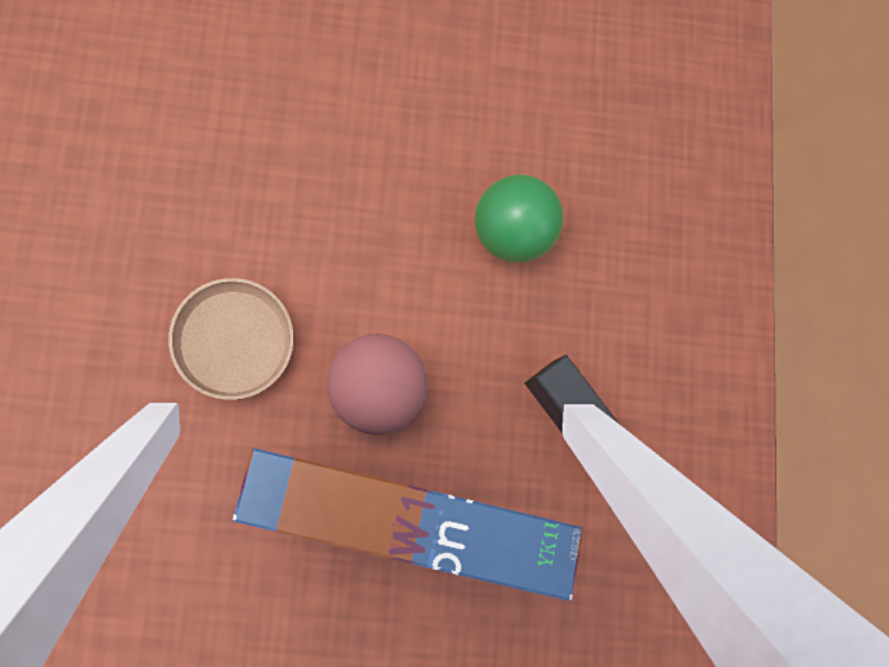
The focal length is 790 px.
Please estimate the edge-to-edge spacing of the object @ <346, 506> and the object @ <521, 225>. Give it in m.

0.111 metres.

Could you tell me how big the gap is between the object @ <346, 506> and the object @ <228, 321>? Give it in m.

0.028 metres.

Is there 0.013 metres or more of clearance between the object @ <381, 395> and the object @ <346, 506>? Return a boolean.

True

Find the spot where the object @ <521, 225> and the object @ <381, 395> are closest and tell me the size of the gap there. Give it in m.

0.059 metres.

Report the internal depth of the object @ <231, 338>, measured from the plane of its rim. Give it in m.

0.009 metres.

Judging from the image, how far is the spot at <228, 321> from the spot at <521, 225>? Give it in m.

0.136 metres.

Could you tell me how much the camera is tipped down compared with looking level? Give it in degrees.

75 deg.

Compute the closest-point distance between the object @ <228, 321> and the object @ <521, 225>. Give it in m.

0.093 metres.

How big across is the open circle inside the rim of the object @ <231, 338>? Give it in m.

0.051 metres.

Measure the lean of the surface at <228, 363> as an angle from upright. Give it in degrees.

90 deg.

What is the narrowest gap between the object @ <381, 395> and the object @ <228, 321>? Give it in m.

0.019 metres.

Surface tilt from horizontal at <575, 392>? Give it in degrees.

0 deg.

